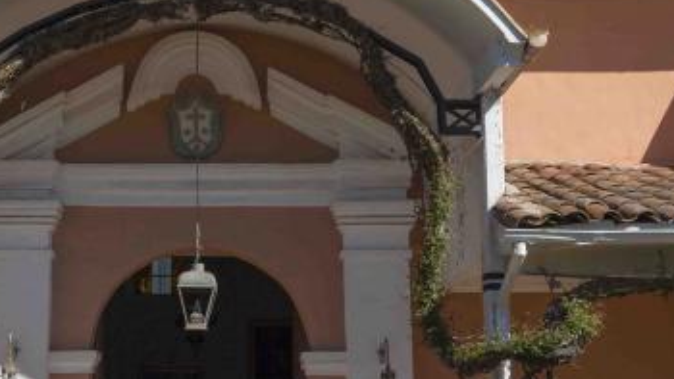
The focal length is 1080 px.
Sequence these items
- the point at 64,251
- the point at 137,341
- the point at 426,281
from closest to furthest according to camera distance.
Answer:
the point at 426,281
the point at 64,251
the point at 137,341

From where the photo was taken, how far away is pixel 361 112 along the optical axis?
11.0 meters

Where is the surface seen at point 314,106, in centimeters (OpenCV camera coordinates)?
(-24, -82, 1105)

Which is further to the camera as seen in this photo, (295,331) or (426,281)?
(295,331)

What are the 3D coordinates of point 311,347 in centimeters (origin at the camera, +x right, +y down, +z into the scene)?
(-26, 156, 1071)

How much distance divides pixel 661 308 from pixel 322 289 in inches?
133

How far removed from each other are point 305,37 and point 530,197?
9.97 ft

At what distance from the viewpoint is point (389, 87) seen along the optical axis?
368 inches

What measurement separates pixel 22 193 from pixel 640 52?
6.56 m

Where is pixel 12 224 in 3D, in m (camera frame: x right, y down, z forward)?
(-3.19, 0.33, 10.39)

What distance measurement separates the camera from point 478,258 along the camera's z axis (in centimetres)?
979

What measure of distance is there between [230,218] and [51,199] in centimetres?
180

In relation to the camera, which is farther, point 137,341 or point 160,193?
point 137,341

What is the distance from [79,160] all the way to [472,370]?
15.3ft

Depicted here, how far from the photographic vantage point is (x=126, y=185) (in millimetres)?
10795

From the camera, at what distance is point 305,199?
11003mm

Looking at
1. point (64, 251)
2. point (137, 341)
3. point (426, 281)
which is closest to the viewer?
point (426, 281)

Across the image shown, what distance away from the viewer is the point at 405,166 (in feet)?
36.1

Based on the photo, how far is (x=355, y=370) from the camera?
416 inches

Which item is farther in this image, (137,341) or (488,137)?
(137,341)

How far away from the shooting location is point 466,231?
9883 mm

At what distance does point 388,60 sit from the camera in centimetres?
1009

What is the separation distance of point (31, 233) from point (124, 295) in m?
6.25
